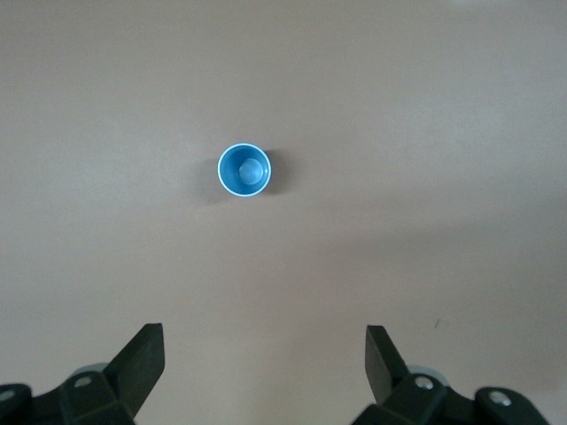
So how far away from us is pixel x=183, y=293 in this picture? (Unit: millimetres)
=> Close to 624 mm.
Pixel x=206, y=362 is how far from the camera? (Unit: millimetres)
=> It's about 640 mm away.
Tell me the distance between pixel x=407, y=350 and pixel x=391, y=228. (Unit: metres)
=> approx 0.238 m
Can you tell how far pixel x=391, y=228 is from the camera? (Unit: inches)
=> I'd say 24.7 in.
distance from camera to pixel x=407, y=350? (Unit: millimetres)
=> Roughly 654 mm.
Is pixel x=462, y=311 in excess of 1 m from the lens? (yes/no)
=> No
